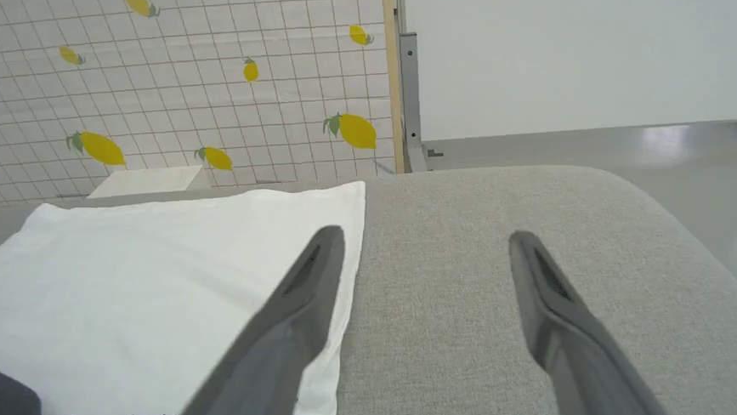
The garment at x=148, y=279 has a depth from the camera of 36.8cm.
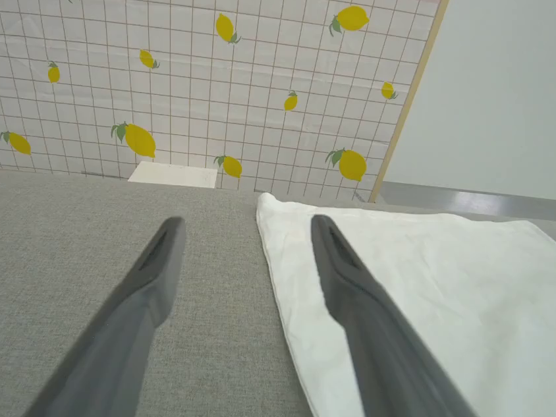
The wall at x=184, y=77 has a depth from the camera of 76.7cm.
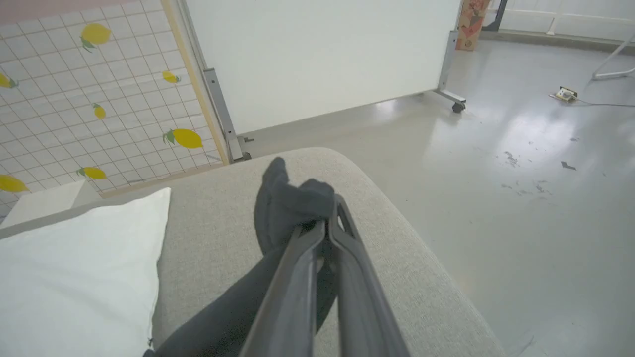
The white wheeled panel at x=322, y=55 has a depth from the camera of 102.5cm.
